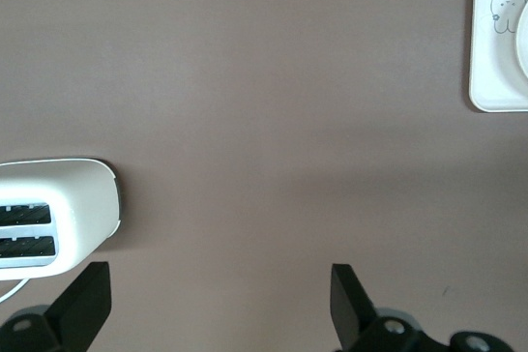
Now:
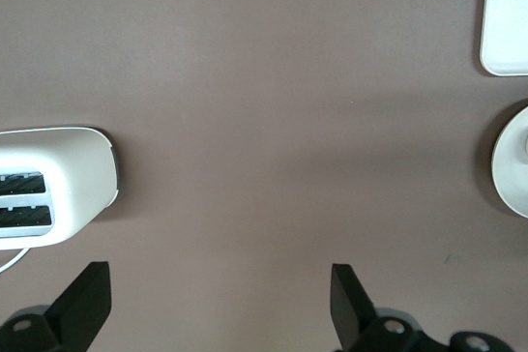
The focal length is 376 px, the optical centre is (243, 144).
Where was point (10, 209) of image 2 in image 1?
[14, 239]
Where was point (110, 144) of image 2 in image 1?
[114, 175]
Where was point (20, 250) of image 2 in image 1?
[21, 281]
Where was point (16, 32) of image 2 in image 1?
[28, 67]
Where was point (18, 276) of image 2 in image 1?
[17, 306]
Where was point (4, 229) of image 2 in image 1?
[7, 259]
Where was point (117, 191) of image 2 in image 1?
[119, 222]
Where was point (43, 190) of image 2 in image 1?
[48, 220]
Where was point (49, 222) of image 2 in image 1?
[53, 253]
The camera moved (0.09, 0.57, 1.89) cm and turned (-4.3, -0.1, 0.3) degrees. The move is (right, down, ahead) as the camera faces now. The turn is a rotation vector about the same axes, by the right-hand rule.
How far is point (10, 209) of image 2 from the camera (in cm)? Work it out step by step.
Match in image 1: (14, 239)
Lens distortion: small
Without the rotation = (14, 239) rotated by (4.3, 0.1, -0.3) degrees = (19, 211)
Disparity in x = 19 - 10 = 9 px, too small to triangulate
Estimated depth ~ 50.5 cm
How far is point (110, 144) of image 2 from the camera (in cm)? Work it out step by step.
Match in image 1: (114, 175)
Lens distortion: small
Without the rotation = (114, 175) rotated by (4.3, 0.1, -0.3) degrees = (115, 147)
Disparity in x = 115 - 110 = 5 px, too small to triangulate
Estimated depth ~ 59.1 cm
